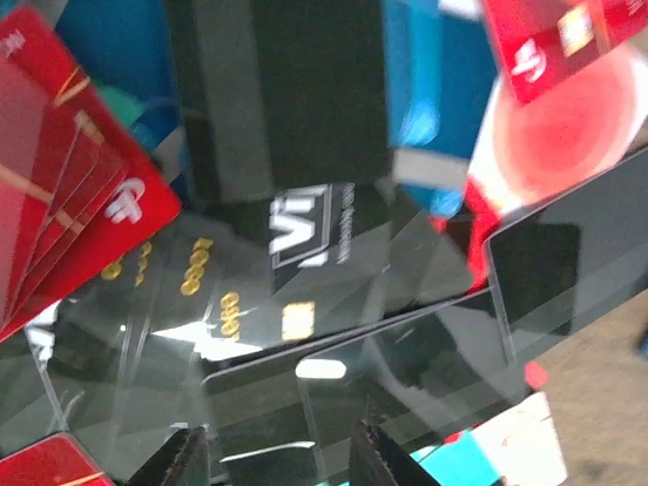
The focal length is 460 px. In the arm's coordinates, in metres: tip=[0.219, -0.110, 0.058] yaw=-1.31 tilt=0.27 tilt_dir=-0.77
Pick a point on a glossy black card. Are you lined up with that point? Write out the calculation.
Glossy black card: pixel (571, 261)
Where the gripper would land: (245, 360)
Error right in the picture ≈ 0.117 m
Error up in the picture ≈ 0.021 m
Picture right, in the arm's axes = (cos(yaw), sin(yaw)) = (cos(-1.31), sin(-1.31)) = (0.258, -0.966)
Picture up, in the arm's axes = (-sin(yaw), cos(yaw)) = (0.966, 0.258)
Move = error right × picture right + error up × picture up = 0.117 × (0.258, -0.966) + 0.021 × (0.966, 0.258) = (0.050, -0.108) m
New position = tip + move = (0.219, -0.110) + (0.050, -0.108) = (0.269, -0.218) m
Length of the move = √(0.050² + (-0.108)²) = 0.119 m
Lined up (within 0.02 m)? 0.119 ≥ 0.02, so no
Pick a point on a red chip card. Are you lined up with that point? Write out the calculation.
Red chip card: pixel (52, 474)
Where the gripper would land: (245, 360)
Error right in the picture ≈ -0.058 m
Error up in the picture ≈ -0.030 m
Picture right, in the arm's axes = (cos(yaw), sin(yaw)) = (cos(-1.31), sin(-1.31)) = (0.258, -0.966)
Picture up, in the arm's axes = (-sin(yaw), cos(yaw)) = (0.966, 0.258)
Move = error right × picture right + error up × picture up = -0.058 × (0.258, -0.966) + (-0.030) × (0.966, 0.258) = (-0.044, 0.048) m
New position = tip + move = (0.219, -0.110) + (-0.044, 0.048) = (0.175, -0.062) m
Length of the move = √((-0.044)² + 0.048²) = 0.065 m
Lined up (within 0.02 m)? 0.065 ≥ 0.02, so no
